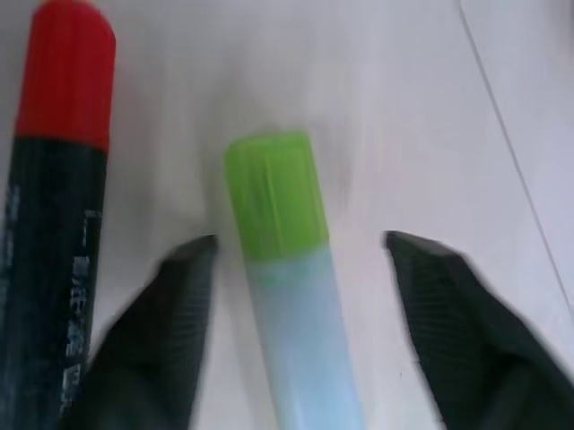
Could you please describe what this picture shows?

A blurry close-up shows a green-ended, white-barrelled marker between two dark gripper fingers on a pale surface, with a red-ended black marker-like object to the left.

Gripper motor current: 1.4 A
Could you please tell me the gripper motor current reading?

It is 1.4 A.

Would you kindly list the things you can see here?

I can see a green and white marker, a red and black marker-like object, two dark gripper fingers and a pale surface.

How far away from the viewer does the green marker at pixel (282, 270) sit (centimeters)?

10.1 cm

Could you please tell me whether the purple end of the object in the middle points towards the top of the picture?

It does point towards the top, but that end is actually green rather than purple.

